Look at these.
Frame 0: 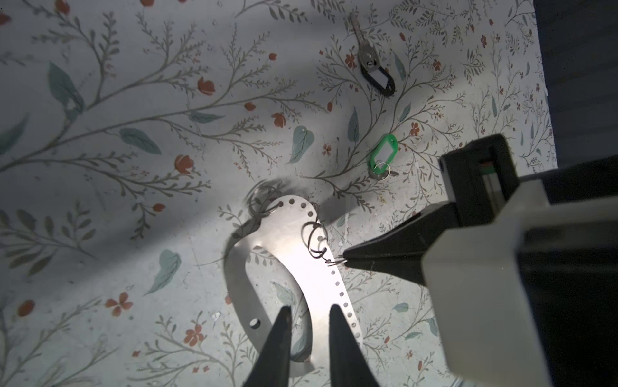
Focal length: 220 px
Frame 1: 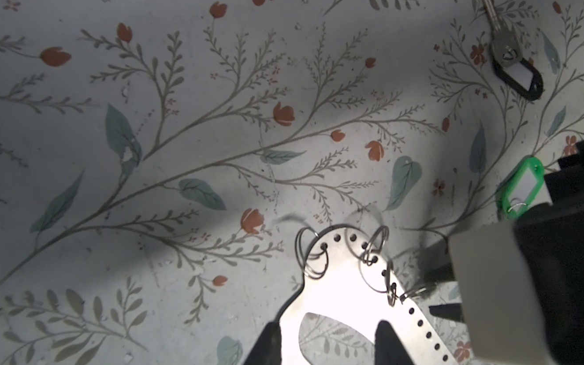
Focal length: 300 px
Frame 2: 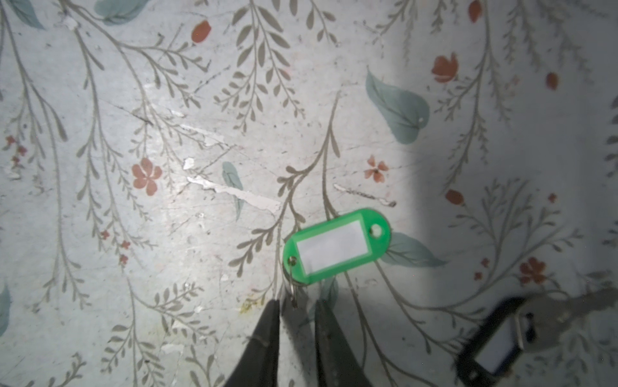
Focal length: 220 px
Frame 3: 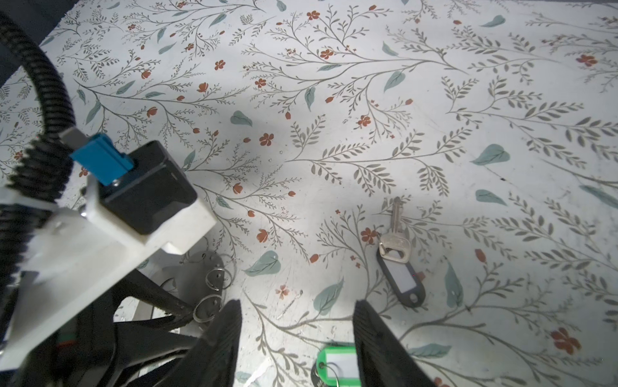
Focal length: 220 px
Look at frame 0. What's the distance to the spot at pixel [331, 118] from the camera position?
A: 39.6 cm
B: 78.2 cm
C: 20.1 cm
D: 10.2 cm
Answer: C
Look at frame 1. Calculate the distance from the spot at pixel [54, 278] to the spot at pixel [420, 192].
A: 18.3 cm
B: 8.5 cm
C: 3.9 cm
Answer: A
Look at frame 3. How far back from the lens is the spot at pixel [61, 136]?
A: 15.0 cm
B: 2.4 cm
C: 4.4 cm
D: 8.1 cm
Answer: D
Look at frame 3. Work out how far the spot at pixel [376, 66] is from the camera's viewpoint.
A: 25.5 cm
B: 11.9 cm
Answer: A
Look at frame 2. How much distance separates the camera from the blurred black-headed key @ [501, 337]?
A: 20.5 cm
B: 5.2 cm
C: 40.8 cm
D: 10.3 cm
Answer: D
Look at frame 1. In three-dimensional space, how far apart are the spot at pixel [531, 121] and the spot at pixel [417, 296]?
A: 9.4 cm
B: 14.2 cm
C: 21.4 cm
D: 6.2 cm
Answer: B
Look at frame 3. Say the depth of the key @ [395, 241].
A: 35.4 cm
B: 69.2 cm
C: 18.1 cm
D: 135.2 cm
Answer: C
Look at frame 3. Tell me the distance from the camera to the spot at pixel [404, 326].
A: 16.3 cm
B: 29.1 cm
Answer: A
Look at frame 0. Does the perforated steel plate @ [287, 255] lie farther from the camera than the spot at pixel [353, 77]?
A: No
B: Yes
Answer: A
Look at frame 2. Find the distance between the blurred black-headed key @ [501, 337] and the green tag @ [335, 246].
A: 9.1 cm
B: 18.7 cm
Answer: A
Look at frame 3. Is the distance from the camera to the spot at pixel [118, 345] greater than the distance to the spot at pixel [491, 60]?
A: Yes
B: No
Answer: B
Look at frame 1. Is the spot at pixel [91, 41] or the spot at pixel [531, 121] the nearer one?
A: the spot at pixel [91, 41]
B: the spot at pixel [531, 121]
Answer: A
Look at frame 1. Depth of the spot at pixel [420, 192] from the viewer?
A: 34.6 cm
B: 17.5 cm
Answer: B
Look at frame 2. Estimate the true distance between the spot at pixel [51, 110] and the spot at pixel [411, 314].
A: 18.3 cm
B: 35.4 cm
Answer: A
